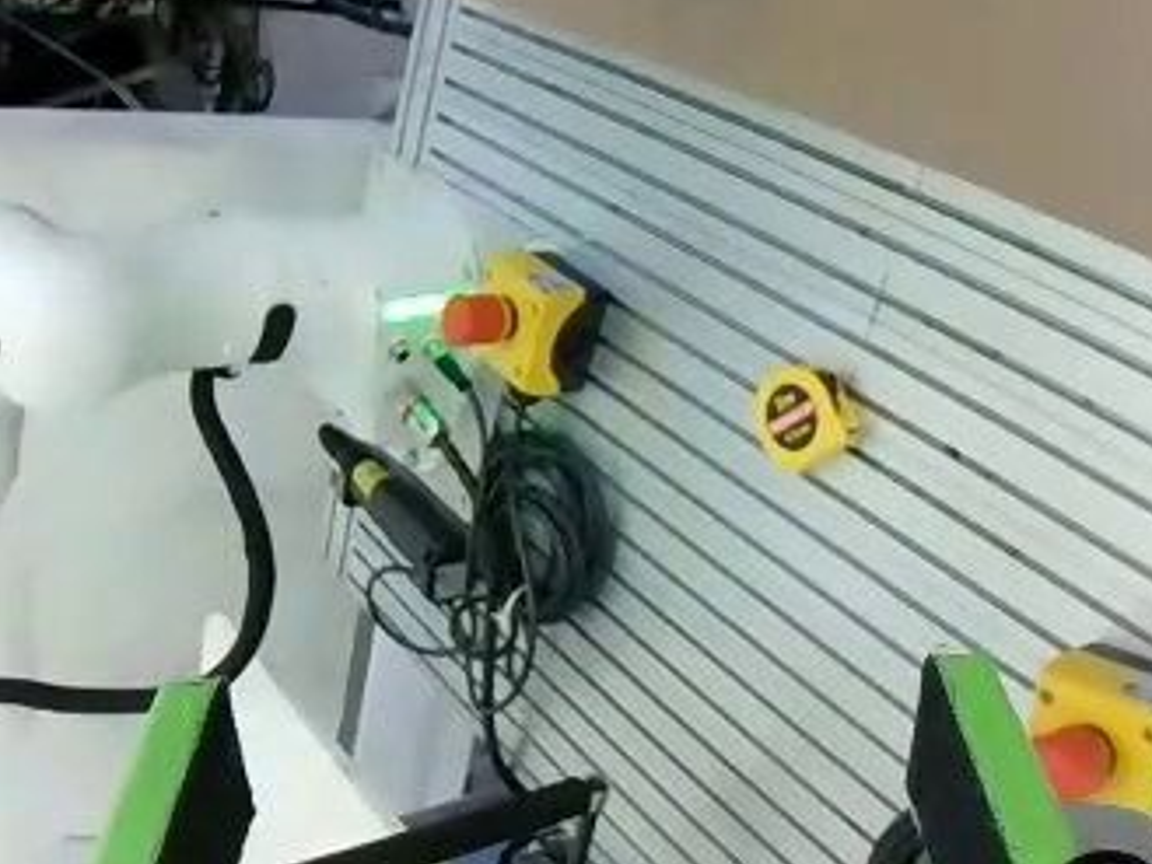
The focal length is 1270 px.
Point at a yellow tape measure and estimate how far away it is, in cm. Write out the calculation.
Location: (807, 411)
Endpoints: (782, 367), (829, 461)
Size in the image = sqrt((829 - 782)^2 + (461 - 367)^2) = 105 px
Physical size: about 6.1 cm
Distance from the camera = focal length * physical size / size in the image = 1270 * 6.1 / 105 = 73.8 cm
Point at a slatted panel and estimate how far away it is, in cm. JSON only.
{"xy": [1017, 515], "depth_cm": 63.2}
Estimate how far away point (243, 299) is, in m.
0.873
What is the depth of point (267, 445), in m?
2.265
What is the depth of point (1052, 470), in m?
0.615
